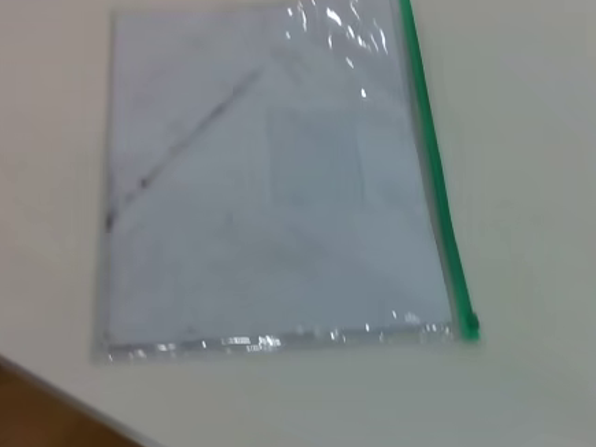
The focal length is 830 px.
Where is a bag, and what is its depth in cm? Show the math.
Location: (269, 183)
Edge pixels: (104, 177), (439, 160)
Apparent span = sqrt((439 - 104)**2 + (177 - 160)**2) = 335 px
Physical span ~ 23.5 cm
Distance = focal length * physical span / apparent span = 830 * 23.5 / 335 = 58.2 cm
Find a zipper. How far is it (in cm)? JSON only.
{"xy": [433, 183], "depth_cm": 60.3}
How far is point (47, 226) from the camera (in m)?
0.546
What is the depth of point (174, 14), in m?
0.659
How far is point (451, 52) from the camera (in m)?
0.678
